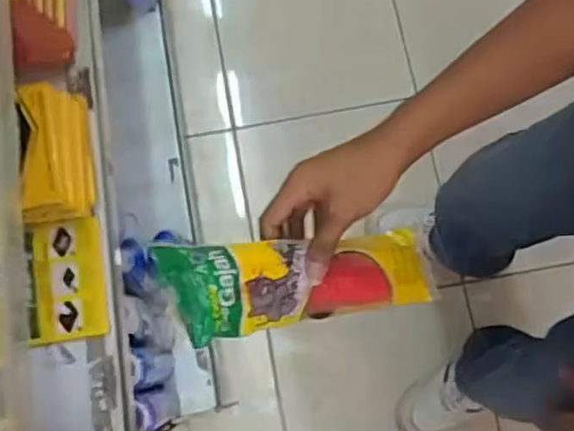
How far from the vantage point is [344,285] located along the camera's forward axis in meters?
0.570

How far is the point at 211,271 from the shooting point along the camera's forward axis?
0.482m

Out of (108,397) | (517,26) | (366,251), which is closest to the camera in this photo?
(517,26)

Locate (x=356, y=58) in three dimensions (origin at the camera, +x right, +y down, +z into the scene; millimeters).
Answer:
(140, -316, 1311)

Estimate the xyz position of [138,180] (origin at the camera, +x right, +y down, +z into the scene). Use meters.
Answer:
(-0.284, -0.067, 1.245)

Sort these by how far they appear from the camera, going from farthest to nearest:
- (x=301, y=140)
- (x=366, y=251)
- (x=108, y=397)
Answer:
(x=301, y=140)
(x=108, y=397)
(x=366, y=251)

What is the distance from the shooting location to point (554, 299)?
125.1 cm

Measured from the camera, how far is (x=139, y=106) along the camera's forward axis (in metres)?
1.281

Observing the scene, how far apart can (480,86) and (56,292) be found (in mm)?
560

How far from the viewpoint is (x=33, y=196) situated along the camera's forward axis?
0.743 m

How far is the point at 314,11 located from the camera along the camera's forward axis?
1.228 m

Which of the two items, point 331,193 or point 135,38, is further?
point 135,38

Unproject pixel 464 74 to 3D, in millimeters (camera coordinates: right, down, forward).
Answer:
(128, -101, 472)

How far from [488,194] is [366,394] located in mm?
586

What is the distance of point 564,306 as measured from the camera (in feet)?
4.085

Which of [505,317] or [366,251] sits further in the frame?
[505,317]

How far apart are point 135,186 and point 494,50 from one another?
2.932 feet

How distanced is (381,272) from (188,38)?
891 millimetres

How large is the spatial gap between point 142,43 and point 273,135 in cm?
33.1

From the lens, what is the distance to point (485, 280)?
4.245 ft

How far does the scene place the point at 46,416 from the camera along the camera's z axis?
805 millimetres

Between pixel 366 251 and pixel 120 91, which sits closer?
pixel 366 251

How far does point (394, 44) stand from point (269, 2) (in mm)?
266
